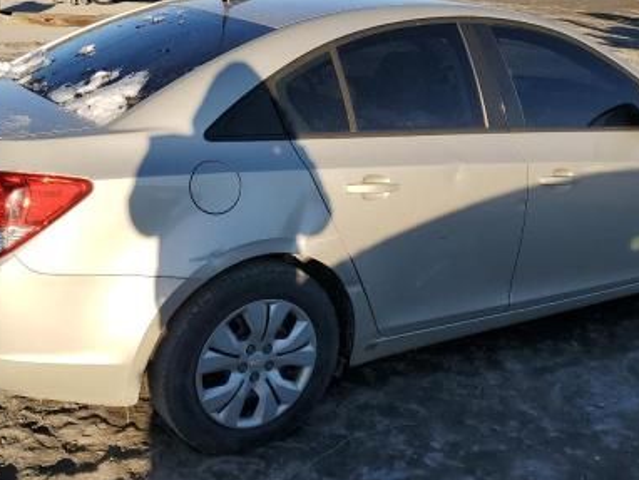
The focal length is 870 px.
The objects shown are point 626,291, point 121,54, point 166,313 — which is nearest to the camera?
point 166,313

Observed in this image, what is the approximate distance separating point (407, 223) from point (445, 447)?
867 millimetres

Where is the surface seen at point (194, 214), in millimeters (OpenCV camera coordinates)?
(-415, -84, 2901)

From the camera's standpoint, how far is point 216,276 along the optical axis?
2.97 m

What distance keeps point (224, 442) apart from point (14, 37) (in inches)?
535

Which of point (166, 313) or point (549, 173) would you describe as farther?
point (549, 173)

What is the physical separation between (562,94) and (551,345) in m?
1.22

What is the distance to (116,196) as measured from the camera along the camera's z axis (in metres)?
2.79

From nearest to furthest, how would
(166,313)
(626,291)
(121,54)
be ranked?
(166,313) < (121,54) < (626,291)

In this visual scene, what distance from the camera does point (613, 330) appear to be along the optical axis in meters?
4.49

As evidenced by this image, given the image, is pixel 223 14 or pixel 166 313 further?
pixel 223 14

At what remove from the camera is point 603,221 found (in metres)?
4.01

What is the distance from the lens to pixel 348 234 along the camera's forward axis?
3.23 meters

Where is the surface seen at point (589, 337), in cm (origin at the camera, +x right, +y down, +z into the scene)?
(136, 49, 439)

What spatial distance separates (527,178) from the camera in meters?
3.67

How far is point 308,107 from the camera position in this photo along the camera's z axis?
10.6 feet

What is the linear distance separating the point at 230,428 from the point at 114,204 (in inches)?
36.8

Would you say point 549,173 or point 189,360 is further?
point 549,173

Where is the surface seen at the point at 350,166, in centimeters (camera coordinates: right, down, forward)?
(11, -27, 321)

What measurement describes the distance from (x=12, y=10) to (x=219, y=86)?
61.2 feet

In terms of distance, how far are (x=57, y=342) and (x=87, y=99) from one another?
37.0 inches

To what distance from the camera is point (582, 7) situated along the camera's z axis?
33410mm

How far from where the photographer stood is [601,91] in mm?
4080
